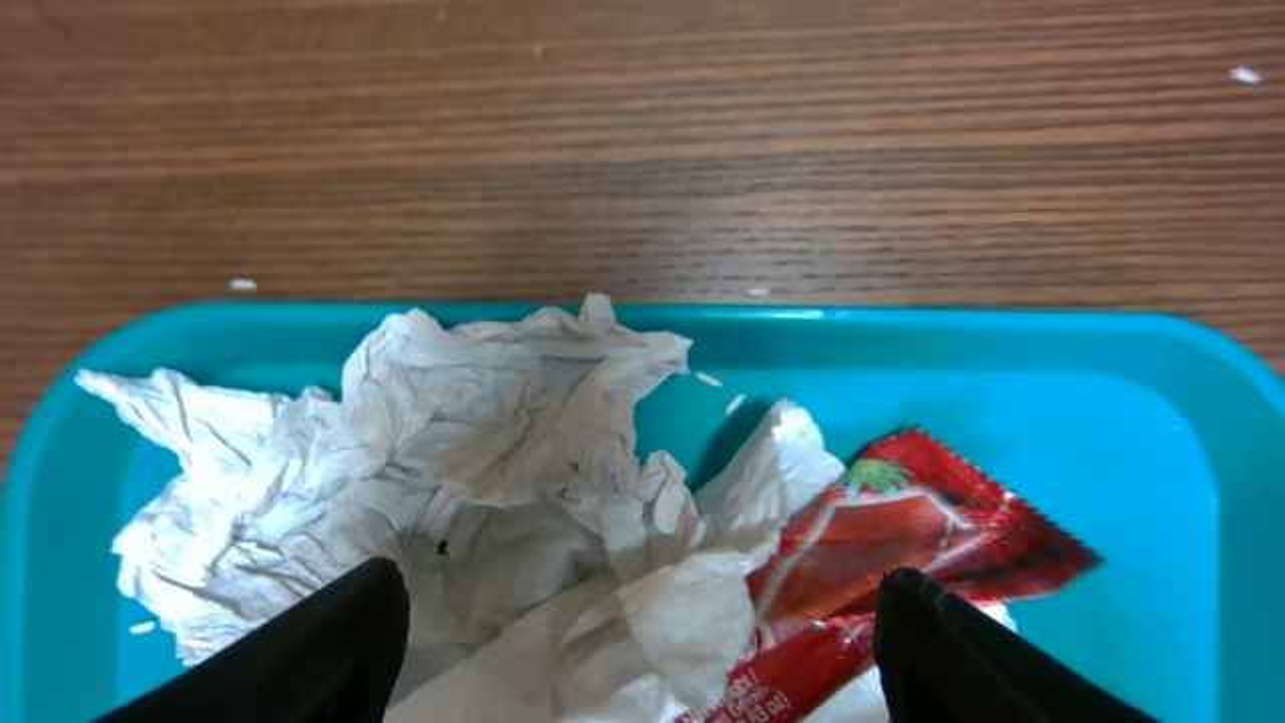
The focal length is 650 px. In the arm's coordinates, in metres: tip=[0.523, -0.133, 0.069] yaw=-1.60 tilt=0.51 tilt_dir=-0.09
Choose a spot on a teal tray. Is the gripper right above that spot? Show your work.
Teal tray: at (1113, 410)
Spot straight below the gripper: (635, 546)
Error right in the image: about 0.121 m
Error up in the image: about 0.026 m
Image right, in the arm's axes = (cos(yaw), sin(yaw)) = (cos(-1.60), sin(-1.60)) = (-0.029, -1.000)
Image up, in the arm's axes = (-sin(yaw), cos(yaw)) = (1.000, -0.029)
Move = error right * image right + error up * image up = 0.121 * (-0.029, -1.000) + 0.026 * (1.000, -0.029) = (0.022, -0.122) m
Target = tip + move = (0.523, -0.133) + (0.022, -0.122) = (0.545, -0.255) m
Length of the move = sqrt(0.022^2 + (-0.122)^2) = 0.124 m
Lined up (within 0.02 m)? 0.124 >= 0.02, so no
